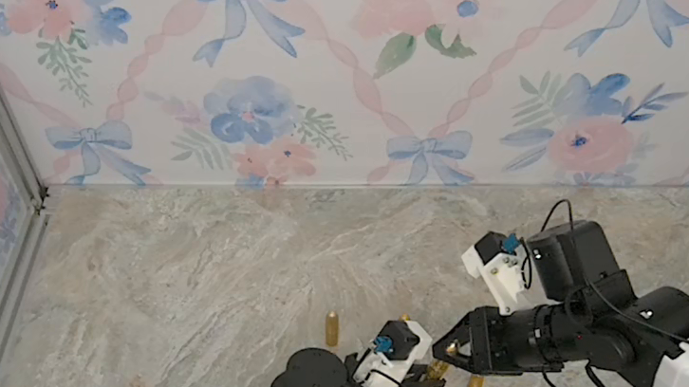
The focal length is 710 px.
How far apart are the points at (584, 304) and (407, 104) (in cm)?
59.3
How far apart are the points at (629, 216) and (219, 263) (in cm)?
69.5
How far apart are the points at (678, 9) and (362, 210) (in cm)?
55.6
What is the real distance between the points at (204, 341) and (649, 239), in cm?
74.2
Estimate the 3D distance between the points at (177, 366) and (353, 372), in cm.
35.3
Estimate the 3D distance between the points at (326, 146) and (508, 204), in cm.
32.8
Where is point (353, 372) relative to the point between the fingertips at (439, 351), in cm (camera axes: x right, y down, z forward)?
-9.7, 1.9, -3.0
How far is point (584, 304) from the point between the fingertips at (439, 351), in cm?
20.9
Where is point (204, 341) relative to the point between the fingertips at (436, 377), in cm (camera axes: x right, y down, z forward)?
-30.7, -1.4, 23.9
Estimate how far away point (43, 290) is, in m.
1.107
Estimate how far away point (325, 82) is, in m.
1.107
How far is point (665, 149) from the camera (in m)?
1.201
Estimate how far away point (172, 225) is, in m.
1.188
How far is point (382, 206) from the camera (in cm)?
121.5
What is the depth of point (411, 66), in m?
1.081
